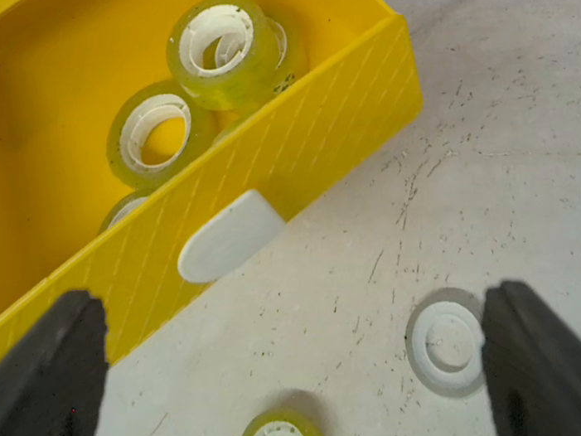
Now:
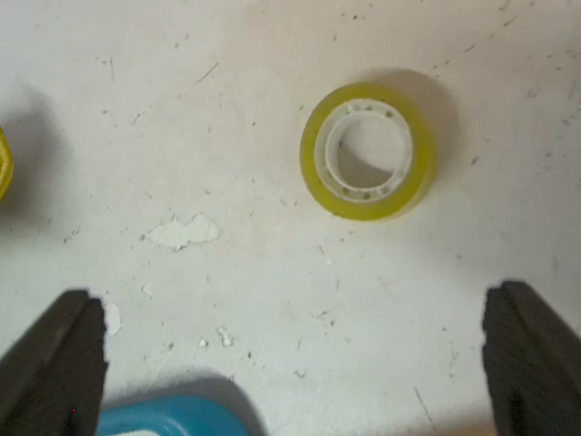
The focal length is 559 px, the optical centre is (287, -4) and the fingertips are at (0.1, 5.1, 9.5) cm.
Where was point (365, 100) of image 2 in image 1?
[275, 423]
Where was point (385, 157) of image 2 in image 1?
out of view
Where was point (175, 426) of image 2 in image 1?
out of view
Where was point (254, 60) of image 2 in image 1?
[195, 404]
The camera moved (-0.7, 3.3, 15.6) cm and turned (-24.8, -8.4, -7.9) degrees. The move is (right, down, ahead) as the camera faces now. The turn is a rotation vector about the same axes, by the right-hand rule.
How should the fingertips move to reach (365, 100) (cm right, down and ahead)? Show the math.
In image 1: (275, 423)
Lens distortion: small
Without the rotation = (275, 423) rotated by (24.8, 8.4, 7.9) degrees = (320, 122)
Shift in x = 320 − 365 = -45 px
Pixels from centre = 320 − 287 = 33 px
Depth = (focal length × move right − pixels from centre × move ahead) / shift = (559 × (-0.7) − 33 × 15.6) / (-45) = (-391.3 − 514.8) / (-45) = -906.1 / (-45) = 20.1 cm
Right of the camera ≈ 2.8 cm
Down from the camera ≈ 3.5 cm
Offset = (right, down, depth) − fingertips = (2.8, 3.5, 20.1) − (0.1, 5.1, 9.5) = (2.7, -1.6, 10.6) cm
Between the fingers? no
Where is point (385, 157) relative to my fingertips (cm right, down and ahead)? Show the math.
In image 1: out of view, so can't triangulate
Depth ≈ 21.2 cm
Right of the camera ≈ 3.7 cm
Down from the camera ≈ 5.7 cm
Offset = (right, down, depth) − fingertips = (3.7, 5.7, 21.2) − (0.1, 5.1, 9.5) = (3.6, 0.6, 11.7) cm
Between the fingers? no
